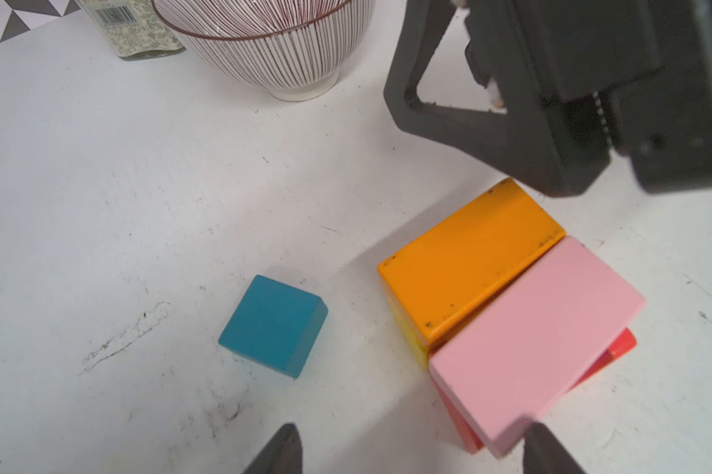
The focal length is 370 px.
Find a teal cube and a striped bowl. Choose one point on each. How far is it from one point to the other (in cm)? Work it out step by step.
Teal cube: pixel (274, 325), depth ~ 14.3 cm
Striped bowl: pixel (287, 62), depth ~ 18.3 cm
Difference across the image ~ 11.3 cm
Depth difference = 18.3 - 14.3 = 4.0 cm
Straight-line distance = sqrt(difference across the image**2 + depth difference**2) = sqrt(11.3**2 + 4.0**2) = 12.0 cm
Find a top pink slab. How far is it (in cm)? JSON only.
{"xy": [538, 332], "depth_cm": 10.6}
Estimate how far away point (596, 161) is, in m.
0.082
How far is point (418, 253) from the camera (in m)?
0.123
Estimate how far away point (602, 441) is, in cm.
13.0
